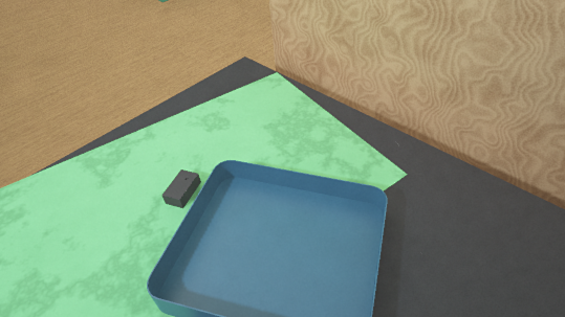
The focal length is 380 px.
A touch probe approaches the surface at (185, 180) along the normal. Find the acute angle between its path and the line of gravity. About 2°.
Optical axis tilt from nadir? About 44°.
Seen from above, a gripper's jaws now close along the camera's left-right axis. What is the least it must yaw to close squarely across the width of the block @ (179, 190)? About 25°.
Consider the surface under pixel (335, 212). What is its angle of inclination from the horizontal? About 0°.
